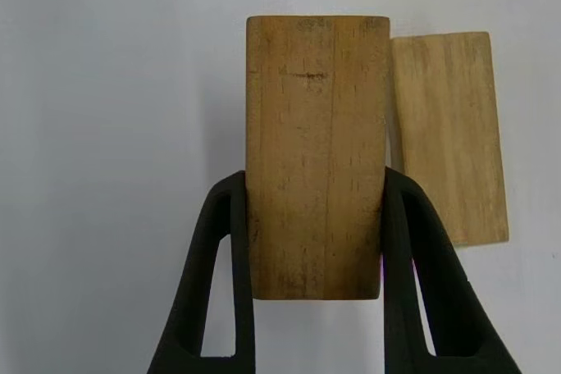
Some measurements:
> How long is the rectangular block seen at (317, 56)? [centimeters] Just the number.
6.4
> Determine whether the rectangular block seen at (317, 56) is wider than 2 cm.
Yep.
